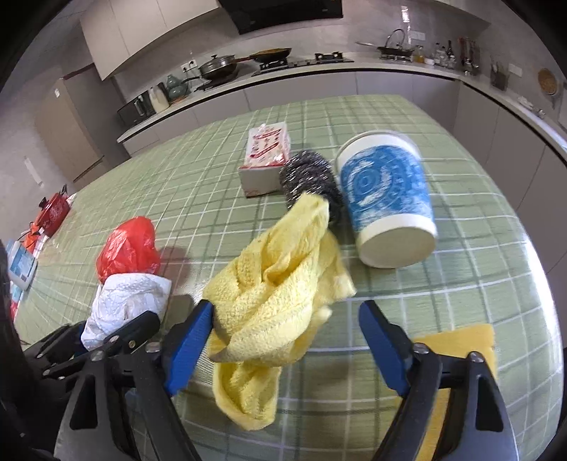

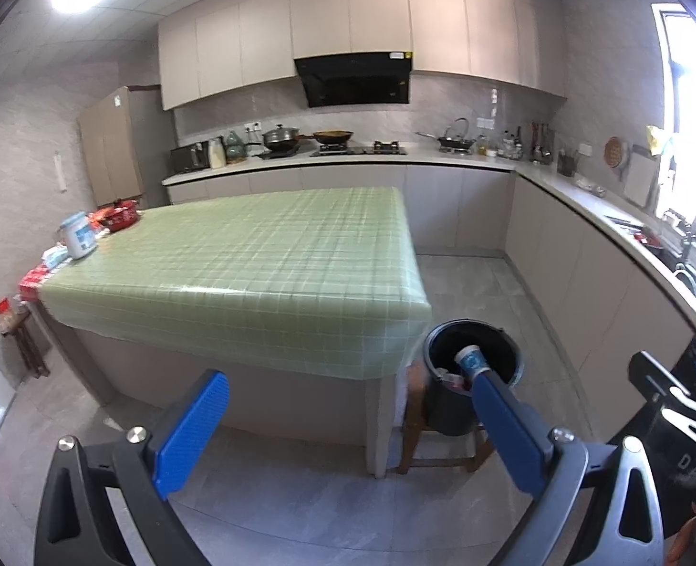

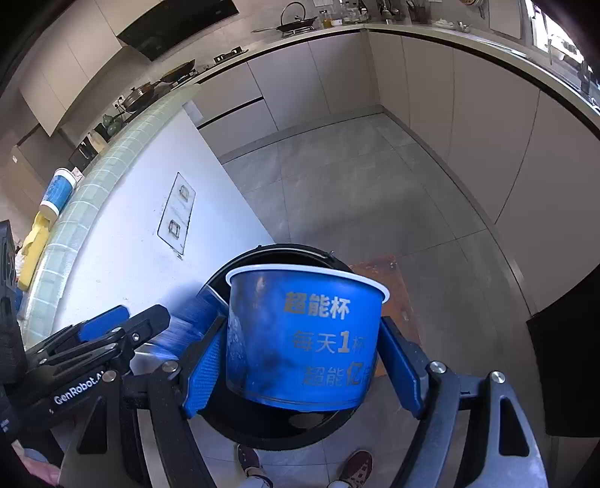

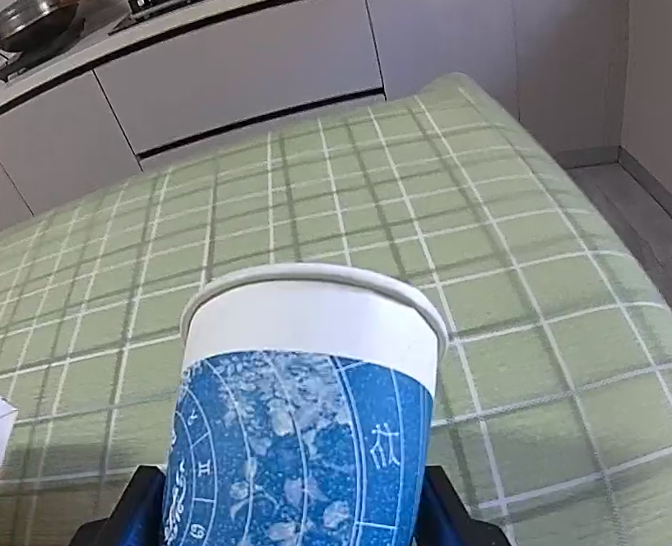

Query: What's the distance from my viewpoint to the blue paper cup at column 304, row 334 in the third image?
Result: ~7.9 cm
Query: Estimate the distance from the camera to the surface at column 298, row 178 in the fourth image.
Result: ~29.4 cm
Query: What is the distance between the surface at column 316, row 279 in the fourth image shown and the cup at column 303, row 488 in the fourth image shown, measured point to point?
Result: ~4.0 cm
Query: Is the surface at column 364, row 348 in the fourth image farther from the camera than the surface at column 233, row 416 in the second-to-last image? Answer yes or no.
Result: no
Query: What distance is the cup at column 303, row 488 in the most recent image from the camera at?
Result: ~8.2 cm
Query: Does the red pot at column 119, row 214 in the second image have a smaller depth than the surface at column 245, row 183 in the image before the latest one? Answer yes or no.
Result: yes
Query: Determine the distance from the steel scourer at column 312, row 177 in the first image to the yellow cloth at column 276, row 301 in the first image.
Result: ~9.9 cm
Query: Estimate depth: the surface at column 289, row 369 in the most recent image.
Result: ~9.1 cm
